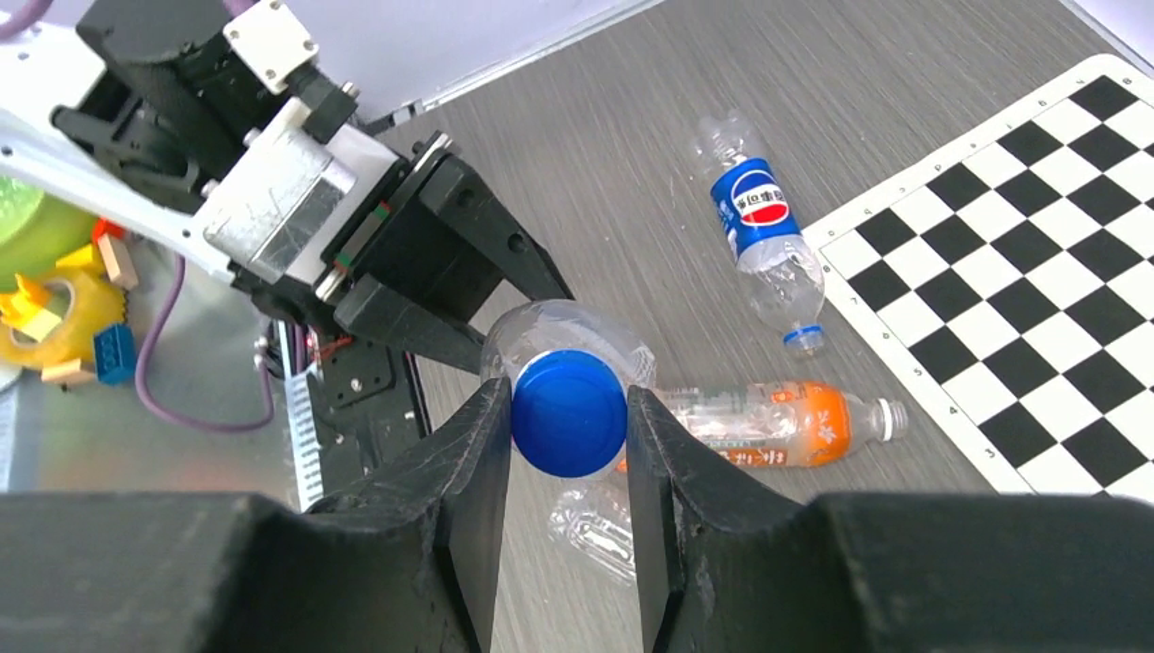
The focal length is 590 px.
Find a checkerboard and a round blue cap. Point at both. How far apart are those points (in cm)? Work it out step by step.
Checkerboard: at (987, 257), depth ≈ 47.7 cm
Round blue cap: at (570, 425), depth ≈ 14.2 cm
Gap across the image ≈ 34.5 cm
Depth gap = 47.7 − 14.2 = 33.5 cm
Straight-line distance = √(gap across the image² + depth gap²) = √(34.5² + 33.5²) = 48.1 cm
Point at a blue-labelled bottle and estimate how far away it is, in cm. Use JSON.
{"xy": [570, 357], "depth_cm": 14.3}
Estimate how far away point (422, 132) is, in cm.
68.7
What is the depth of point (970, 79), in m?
0.54
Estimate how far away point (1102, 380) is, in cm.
42.4
